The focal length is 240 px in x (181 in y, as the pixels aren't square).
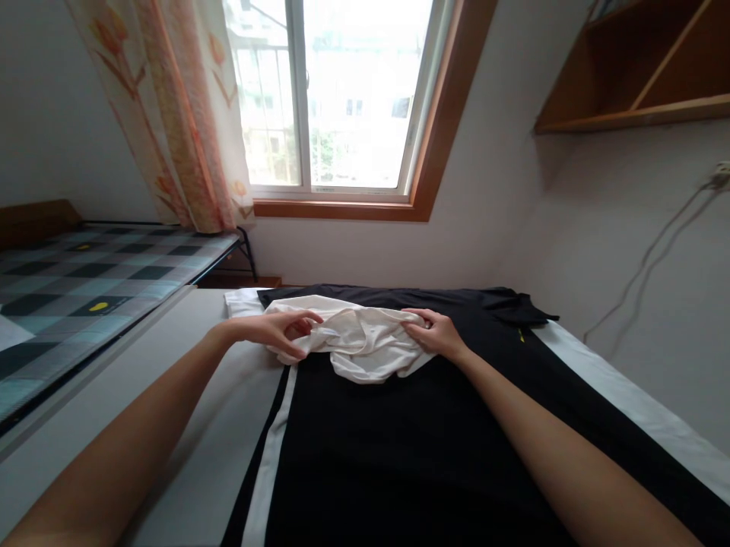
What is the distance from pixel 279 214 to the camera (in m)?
1.190

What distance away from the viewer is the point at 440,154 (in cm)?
109.5

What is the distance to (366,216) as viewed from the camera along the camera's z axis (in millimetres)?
1228

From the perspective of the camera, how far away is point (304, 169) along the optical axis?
1.110m

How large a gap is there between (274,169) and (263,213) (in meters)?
6.961

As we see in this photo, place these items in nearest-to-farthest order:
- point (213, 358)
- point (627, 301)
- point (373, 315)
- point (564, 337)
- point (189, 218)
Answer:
point (213, 358) → point (373, 315) → point (564, 337) → point (627, 301) → point (189, 218)

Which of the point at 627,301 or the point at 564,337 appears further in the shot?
the point at 627,301

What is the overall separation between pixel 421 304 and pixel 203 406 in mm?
464

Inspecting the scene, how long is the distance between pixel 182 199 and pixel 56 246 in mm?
626

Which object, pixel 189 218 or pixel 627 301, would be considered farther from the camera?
pixel 189 218

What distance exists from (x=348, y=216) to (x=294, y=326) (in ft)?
3.093

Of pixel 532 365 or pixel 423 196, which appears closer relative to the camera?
pixel 532 365

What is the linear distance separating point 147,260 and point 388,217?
1059mm

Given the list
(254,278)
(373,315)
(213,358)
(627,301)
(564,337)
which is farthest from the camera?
(254,278)

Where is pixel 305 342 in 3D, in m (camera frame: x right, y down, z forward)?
(-0.103, 0.157, 0.404)

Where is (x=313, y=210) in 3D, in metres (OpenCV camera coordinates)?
(-0.263, -0.421, 1.192)

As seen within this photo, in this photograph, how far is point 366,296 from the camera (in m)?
0.575

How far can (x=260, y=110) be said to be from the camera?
558.1cm

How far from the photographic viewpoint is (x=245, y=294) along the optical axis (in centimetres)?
55.0

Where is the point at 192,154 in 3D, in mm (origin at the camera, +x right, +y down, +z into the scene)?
(-649, -591, 845)

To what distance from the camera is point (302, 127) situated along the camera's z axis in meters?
1.006

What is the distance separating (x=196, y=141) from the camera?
854 millimetres

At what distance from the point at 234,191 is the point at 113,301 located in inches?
29.75
